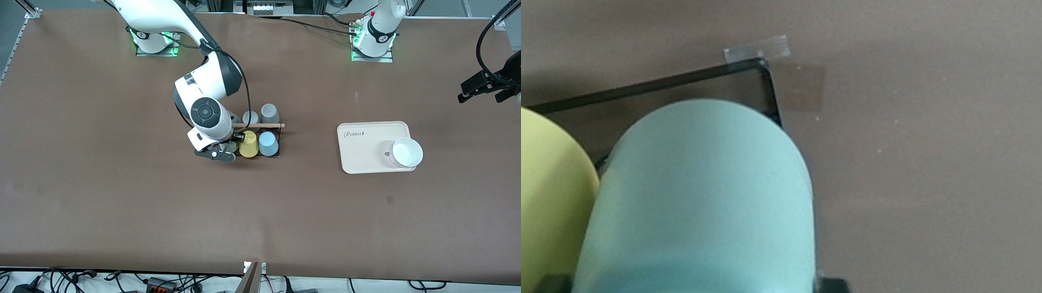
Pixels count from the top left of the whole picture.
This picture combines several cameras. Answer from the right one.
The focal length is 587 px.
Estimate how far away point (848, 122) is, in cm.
28.6
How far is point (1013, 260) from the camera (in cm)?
31.3
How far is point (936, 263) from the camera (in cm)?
31.2
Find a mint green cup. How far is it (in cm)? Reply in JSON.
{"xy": [691, 242], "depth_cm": 13.1}
